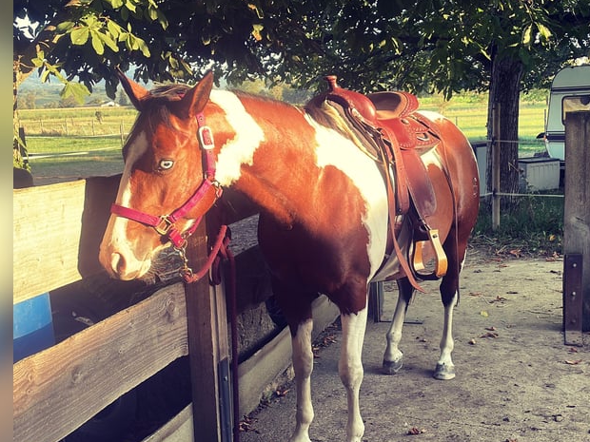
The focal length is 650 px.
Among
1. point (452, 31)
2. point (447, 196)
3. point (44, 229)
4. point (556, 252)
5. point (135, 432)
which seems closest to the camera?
point (44, 229)

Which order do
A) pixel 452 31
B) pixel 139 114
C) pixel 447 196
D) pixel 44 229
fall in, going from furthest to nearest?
pixel 452 31 → pixel 447 196 → pixel 139 114 → pixel 44 229

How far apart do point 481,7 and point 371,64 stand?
9.75ft

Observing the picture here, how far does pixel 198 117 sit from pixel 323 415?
2259 millimetres

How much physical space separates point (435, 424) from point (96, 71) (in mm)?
3395

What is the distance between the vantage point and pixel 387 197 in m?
3.25

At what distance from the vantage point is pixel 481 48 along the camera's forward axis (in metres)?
5.51

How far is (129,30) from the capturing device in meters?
3.78

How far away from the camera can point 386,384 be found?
14.4 ft

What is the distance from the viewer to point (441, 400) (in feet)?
13.3

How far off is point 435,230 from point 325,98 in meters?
0.98

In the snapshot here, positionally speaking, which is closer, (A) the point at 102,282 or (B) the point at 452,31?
(A) the point at 102,282

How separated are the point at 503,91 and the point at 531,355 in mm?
6165

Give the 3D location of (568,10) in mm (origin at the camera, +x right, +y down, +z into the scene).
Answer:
(3674, -2825, 8574)

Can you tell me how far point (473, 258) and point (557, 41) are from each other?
2914 millimetres

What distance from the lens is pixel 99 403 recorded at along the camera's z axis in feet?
7.61

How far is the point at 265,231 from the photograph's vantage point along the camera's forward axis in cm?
297

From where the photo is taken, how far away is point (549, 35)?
559 centimetres

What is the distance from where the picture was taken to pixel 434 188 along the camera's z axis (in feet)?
13.3

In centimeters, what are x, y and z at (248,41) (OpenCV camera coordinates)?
(-38, -147, 530)

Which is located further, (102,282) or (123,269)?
(102,282)

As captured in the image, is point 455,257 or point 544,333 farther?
point 544,333

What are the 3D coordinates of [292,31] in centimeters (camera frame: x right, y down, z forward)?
(-2, -168, 574)
